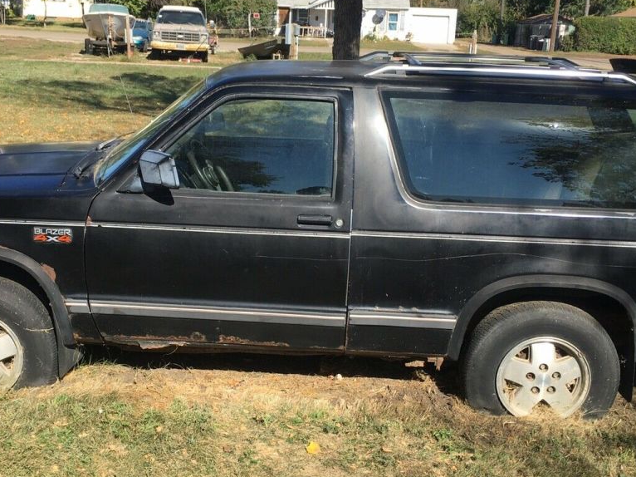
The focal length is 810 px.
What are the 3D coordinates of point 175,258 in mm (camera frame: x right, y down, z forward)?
(-713, 102, 4066)

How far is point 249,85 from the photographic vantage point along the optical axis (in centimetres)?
414

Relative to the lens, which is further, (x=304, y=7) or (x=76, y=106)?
(x=304, y=7)

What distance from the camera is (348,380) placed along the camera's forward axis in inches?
185

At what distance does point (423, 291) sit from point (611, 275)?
3.02 ft

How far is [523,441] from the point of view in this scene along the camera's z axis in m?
4.02

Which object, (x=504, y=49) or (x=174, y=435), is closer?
(x=174, y=435)

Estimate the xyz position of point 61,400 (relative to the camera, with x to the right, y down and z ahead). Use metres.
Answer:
(-1.33, 0.84, 4.20)

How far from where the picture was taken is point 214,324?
4.15 m

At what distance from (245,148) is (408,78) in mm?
910

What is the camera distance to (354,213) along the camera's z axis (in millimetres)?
3988

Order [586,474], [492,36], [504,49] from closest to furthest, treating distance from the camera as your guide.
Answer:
1. [586,474]
2. [504,49]
3. [492,36]

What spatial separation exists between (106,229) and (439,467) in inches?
78.2

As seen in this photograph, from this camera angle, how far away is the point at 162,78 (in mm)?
23242

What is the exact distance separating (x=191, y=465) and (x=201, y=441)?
0.69 feet

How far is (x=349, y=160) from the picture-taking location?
403cm

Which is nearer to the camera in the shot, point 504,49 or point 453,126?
point 453,126

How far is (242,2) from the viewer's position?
59069 mm

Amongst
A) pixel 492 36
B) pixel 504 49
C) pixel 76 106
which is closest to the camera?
pixel 76 106

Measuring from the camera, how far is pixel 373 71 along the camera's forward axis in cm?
418

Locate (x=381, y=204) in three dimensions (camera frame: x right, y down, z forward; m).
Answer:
(0.31, -0.16, 3.97)

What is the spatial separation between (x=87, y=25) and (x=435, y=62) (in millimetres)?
30124

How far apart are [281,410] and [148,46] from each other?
32225 mm
